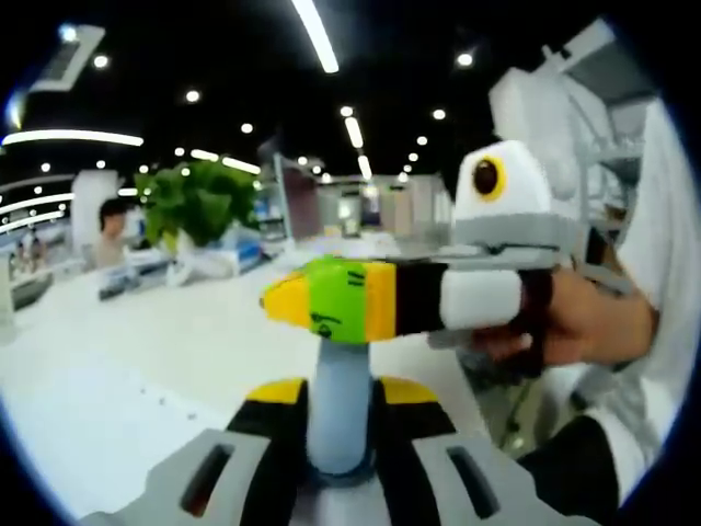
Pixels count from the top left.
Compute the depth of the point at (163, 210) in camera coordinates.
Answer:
Estimated at 0.354 metres.
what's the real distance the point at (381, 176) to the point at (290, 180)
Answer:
Looks like 4.979 metres.
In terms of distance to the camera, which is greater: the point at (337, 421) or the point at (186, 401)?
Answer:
The point at (186, 401).
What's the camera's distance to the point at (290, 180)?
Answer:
Looks like 0.571 metres.
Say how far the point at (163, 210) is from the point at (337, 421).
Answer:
Close to 0.502 metres.
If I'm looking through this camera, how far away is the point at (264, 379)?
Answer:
Its depth is about 0.139 metres.
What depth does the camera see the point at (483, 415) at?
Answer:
It's roughly 0.097 metres from the lens.
